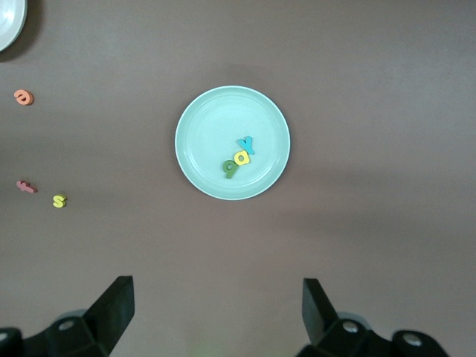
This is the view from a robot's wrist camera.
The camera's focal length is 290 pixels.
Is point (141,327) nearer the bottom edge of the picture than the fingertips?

Yes.

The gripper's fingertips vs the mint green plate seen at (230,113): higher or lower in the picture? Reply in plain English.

In the picture, the gripper's fingertips appear lower than the mint green plate seen at (230,113).

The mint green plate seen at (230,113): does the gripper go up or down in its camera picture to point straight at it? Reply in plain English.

Up, toward the mint green plate.

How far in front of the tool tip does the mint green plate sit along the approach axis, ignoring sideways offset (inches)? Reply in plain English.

It's 14.1 inches.

